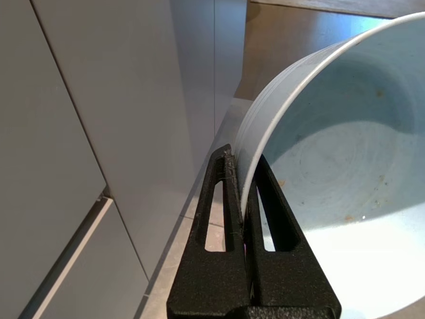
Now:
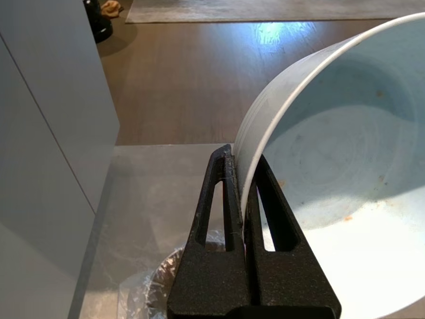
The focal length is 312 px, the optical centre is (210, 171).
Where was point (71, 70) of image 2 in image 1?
[232, 12]
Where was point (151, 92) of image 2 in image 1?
[266, 61]
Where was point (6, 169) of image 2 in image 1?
[193, 62]
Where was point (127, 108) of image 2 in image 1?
[244, 71]
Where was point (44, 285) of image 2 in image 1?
[184, 163]
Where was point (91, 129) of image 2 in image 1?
[229, 67]
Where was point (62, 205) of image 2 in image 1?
[204, 113]
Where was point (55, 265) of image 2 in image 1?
[191, 155]
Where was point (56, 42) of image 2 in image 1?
out of view
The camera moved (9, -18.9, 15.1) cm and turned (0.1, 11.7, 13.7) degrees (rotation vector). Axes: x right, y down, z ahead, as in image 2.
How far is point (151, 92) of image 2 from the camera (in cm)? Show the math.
In image 1: (266, 61)
Lens distortion: small
Without the rotation = (266, 61) rotated by (-0.1, -11.7, -13.7) degrees = (175, 60)
Parallax in y = 60 - 92 = -32 px
Pixels from centre = 60 - 171 = -111 px
Depth = (focal length * move down - pixels from centre * move ahead) / parallax = (312 * (-18.9) - (-111) * 15.1) / (-32) = (-5896.8 - (-1676.1)) / (-32) = -4220.7 / (-32) = 131.9 cm
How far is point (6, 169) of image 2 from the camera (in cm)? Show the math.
In image 1: (193, 62)
Lens distortion: small
Without the rotation = (193, 62) rotated by (-0.1, -11.7, -13.7) degrees = (101, 73)
Parallax in y = 73 - 169 = -96 px
Pixels from centre = 73 - 171 = -98 px
Depth = (focal length * move down - pixels from centre * move ahead) / parallax = (312 * (-18.9) - (-98) * 15.1) / (-96) = (-5896.8 - (-1479.8)) / (-96) = -4417 / (-96) = 46.0 cm
